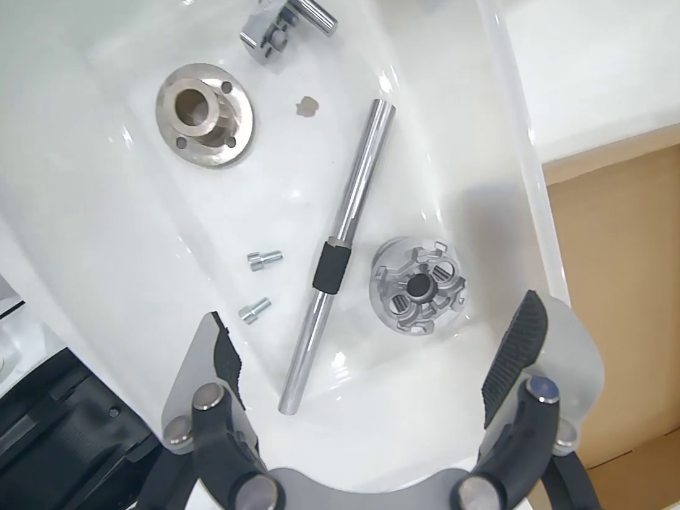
**Question:** Hey, how wide's the round flange at pixel 202,108 (millimetres)? Tell me briefly.
**Answer:** Just about 61 millimeters.

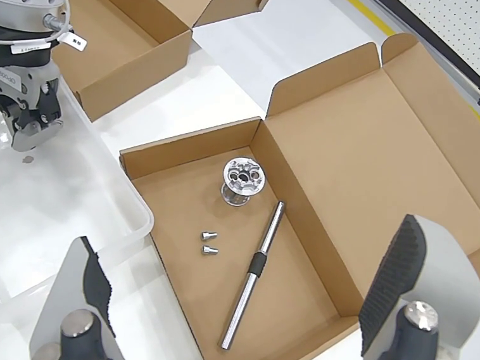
**Question:** Hey, how wide's the flanged metal spool at pixel 244,177 (millimetres)? Tell me briefly.
**Answer:** Just about 68 millimeters.

